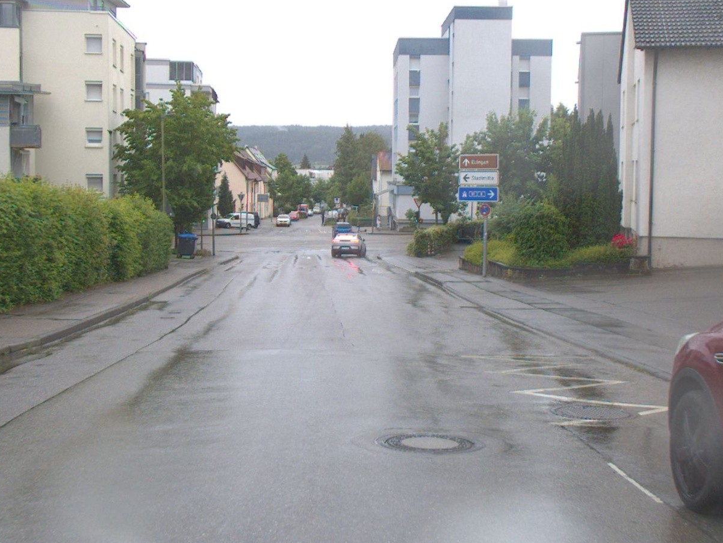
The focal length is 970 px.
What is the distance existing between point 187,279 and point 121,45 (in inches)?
1357

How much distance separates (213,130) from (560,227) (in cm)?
3153

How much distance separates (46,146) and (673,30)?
1577 inches

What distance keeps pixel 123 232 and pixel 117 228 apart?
1.24ft

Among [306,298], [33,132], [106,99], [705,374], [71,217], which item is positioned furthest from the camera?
[106,99]

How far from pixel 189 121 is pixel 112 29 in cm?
733

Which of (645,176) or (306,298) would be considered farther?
(645,176)

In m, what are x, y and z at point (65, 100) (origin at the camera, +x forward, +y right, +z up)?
(58.64, -18.06, 9.94)

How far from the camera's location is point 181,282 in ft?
103

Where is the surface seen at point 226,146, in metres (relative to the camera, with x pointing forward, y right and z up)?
(58.97, -8.28, 7.27)

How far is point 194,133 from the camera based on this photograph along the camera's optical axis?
58491 mm

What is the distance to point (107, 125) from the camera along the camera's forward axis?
194 feet

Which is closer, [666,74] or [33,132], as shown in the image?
[666,74]

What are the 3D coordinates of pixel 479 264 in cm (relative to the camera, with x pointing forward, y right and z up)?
(3805, 460, 27)

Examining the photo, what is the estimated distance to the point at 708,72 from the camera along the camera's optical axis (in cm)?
3099

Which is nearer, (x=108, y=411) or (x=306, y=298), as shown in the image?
(x=108, y=411)

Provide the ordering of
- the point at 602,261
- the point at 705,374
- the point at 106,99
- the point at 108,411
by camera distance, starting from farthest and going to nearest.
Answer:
the point at 106,99
the point at 602,261
the point at 108,411
the point at 705,374

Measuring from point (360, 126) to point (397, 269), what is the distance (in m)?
5.02

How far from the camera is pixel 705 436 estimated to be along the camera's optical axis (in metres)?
5.76

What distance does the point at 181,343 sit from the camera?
14.4 metres

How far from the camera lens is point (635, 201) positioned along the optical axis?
36.4m

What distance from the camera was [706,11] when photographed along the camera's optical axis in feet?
107

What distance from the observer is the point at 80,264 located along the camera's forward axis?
24184 mm
